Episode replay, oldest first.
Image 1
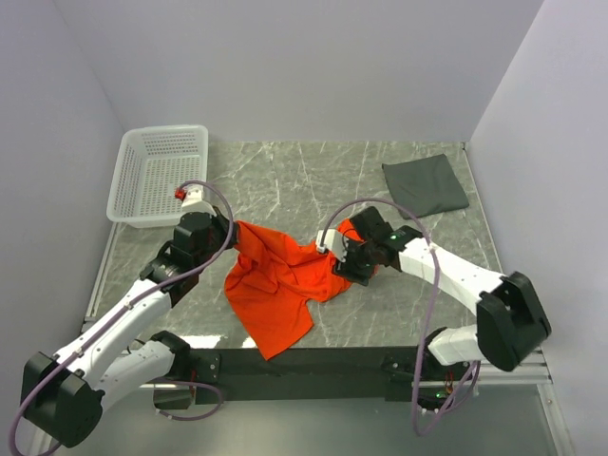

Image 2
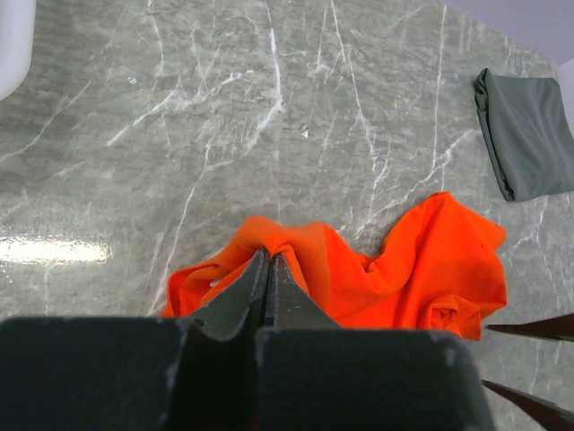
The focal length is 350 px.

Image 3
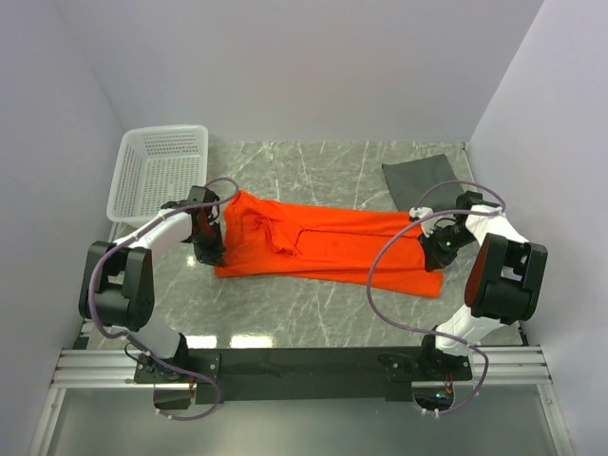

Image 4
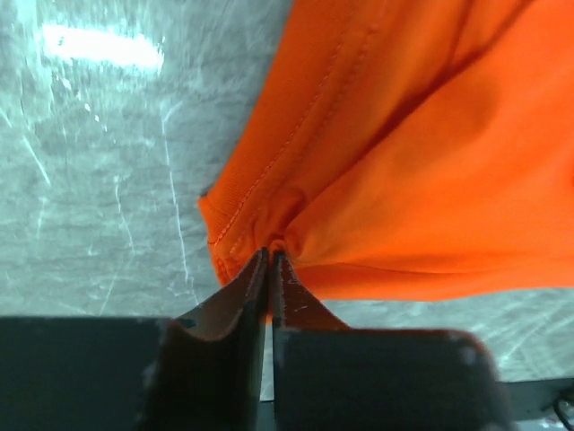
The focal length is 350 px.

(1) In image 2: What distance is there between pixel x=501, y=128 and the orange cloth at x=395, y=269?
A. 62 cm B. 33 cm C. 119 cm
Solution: B.
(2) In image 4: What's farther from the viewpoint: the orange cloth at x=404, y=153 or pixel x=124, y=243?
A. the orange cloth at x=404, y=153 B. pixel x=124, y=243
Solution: B.
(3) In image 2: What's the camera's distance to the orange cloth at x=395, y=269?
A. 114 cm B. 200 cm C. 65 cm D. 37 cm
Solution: D.
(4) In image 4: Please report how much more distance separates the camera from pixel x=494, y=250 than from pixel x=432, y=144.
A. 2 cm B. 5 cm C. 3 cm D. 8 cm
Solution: B.
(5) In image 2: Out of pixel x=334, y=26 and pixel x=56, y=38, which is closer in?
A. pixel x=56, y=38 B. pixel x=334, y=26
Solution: A.
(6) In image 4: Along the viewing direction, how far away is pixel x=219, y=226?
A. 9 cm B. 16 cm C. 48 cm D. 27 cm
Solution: B.
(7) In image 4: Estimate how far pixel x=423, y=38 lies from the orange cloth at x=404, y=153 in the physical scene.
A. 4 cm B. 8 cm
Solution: A.
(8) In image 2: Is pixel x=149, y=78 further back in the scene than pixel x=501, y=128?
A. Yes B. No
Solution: B.
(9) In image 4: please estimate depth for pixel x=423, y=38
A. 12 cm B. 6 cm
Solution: A.
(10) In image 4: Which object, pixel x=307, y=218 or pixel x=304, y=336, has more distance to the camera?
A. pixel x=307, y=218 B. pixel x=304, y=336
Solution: A.
